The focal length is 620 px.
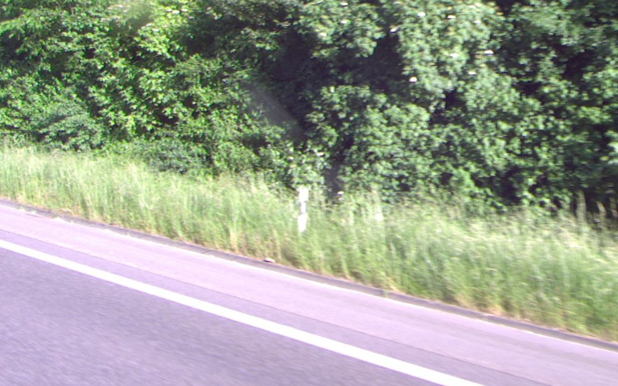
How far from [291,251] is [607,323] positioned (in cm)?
513

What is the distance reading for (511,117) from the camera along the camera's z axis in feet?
37.8

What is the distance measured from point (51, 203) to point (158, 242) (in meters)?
3.94

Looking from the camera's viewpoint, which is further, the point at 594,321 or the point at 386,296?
the point at 386,296

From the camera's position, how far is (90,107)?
20372 mm

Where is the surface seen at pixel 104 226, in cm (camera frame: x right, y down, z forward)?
(-413, 65, 1350)

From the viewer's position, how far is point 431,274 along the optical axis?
8.92 m

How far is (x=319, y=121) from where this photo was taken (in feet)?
46.3

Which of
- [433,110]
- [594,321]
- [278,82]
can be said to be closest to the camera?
[594,321]

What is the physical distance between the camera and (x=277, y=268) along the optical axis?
33.9 ft

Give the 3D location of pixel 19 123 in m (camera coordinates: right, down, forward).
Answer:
(-9.64, -2.27, 22.74)

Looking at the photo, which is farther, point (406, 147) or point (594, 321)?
point (406, 147)

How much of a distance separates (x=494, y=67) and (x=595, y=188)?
10.6ft

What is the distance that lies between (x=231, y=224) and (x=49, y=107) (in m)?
10.6

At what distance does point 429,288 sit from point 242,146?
25.1 feet

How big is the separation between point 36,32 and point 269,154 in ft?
32.8

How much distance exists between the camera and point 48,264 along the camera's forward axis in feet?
28.5

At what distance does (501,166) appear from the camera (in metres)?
11.3

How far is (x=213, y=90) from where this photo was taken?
55.7 feet

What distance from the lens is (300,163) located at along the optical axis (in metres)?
16.0

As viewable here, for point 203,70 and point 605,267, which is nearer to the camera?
point 605,267

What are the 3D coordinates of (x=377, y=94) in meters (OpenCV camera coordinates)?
(1.52, -2.09, 13.59)

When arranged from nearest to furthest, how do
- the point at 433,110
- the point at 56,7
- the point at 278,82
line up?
the point at 433,110
the point at 278,82
the point at 56,7
